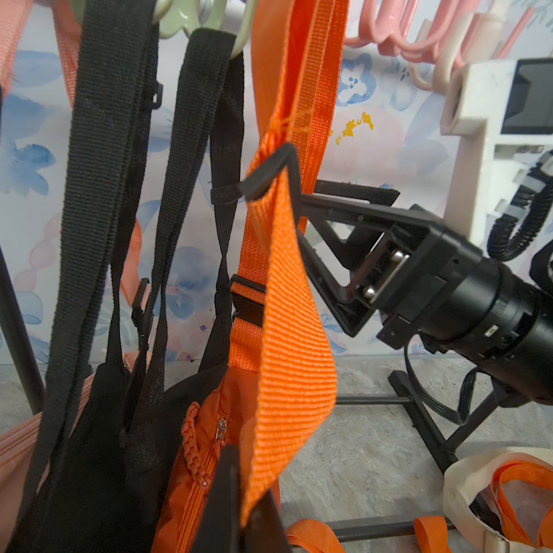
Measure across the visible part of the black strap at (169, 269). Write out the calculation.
Real span ≈ 28.0 cm
Endpoints: (133, 477), (211, 30)
Apparent span = √((211 − 133)² + (477 − 30)²) = 454 px
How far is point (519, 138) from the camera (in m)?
0.16
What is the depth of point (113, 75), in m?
0.12
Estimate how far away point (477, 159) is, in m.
0.17
